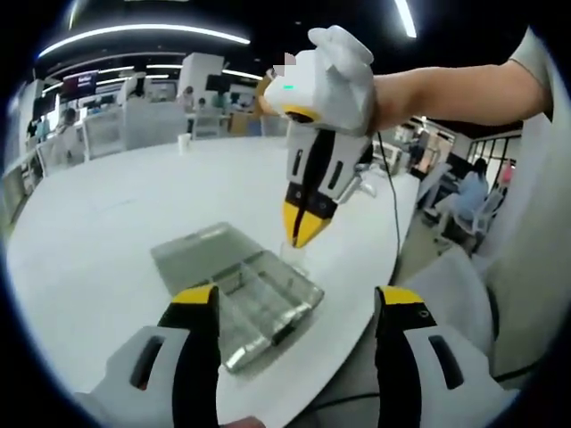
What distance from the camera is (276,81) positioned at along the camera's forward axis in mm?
111

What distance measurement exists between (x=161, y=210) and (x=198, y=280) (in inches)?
10.04

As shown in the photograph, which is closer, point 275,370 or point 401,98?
point 401,98

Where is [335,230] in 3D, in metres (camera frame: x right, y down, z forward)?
(0.102, 0.055, 0.460)

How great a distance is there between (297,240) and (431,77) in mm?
246

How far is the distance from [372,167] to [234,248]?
105.9 cm

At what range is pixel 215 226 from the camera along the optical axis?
33.8 cm

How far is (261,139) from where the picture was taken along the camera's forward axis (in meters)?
1.317

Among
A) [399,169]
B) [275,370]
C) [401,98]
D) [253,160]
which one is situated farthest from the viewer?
[399,169]

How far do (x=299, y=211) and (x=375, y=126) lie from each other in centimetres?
11.3

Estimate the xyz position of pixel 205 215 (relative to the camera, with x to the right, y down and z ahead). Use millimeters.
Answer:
(-203, 16, 403)

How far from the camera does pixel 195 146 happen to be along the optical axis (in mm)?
897

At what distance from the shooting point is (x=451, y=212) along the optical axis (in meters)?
2.018

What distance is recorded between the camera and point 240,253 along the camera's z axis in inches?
11.78

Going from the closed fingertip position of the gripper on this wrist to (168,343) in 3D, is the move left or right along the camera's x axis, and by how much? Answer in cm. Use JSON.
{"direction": "left", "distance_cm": 4.3}

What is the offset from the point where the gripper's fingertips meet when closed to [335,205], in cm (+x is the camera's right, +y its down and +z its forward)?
(4.1, -5.3, 4.8)

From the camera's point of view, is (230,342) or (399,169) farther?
(399,169)

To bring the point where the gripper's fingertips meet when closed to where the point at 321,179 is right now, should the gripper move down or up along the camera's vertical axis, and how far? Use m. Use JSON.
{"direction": "up", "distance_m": 0.078}

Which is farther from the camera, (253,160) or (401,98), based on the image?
(253,160)

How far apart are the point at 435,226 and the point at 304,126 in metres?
3.120

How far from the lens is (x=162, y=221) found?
1.136ft

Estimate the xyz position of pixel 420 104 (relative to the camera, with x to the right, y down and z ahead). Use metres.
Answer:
(0.143, -0.117, 0.154)

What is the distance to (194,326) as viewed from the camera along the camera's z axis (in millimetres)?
60

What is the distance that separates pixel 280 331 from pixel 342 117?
0.696ft

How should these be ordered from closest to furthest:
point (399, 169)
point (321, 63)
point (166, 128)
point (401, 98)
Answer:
point (321, 63) → point (401, 98) → point (166, 128) → point (399, 169)

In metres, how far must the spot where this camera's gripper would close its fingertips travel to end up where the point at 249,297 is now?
0.166

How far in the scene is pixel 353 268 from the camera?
1.153ft
